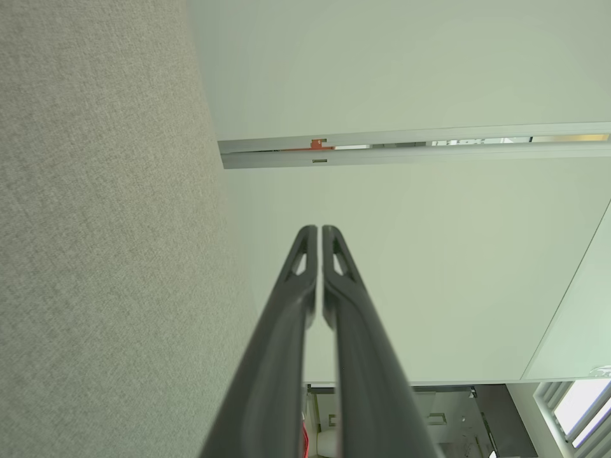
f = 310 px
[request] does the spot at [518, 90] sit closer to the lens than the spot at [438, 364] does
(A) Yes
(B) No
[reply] A
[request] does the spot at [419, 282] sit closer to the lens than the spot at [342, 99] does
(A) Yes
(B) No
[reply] B
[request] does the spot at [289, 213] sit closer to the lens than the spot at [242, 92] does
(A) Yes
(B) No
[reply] B
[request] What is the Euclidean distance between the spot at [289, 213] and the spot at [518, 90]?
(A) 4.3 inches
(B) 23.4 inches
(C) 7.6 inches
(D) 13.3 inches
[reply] B
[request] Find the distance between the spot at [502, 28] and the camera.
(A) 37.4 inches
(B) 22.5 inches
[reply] B
